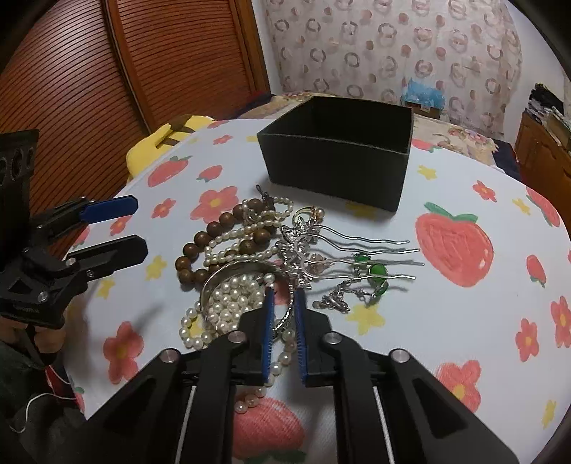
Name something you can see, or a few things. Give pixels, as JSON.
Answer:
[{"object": "silver metal bangle", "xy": [281, 322]}]

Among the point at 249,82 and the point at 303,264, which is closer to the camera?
the point at 303,264

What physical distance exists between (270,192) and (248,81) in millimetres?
1250

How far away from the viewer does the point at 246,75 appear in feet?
3.32

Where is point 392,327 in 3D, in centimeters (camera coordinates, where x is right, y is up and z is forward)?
(6.6, -5.2, 11.4)

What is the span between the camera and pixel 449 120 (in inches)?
50.42

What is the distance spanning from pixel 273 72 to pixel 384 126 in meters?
2.26

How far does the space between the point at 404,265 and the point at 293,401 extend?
0.12 meters

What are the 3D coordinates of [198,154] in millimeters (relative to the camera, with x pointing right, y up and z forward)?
(-137, 139, 314)

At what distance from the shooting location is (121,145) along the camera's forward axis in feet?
2.09

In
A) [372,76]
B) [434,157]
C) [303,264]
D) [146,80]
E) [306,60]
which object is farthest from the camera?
[306,60]

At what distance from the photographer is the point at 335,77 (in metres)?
1.58

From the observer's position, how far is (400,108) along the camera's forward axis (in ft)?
0.62

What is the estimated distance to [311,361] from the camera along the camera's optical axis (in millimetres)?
70

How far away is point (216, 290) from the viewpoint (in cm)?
14.5

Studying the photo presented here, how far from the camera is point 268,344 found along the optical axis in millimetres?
80

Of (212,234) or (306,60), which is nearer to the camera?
(212,234)

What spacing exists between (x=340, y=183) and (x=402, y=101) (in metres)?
1.86
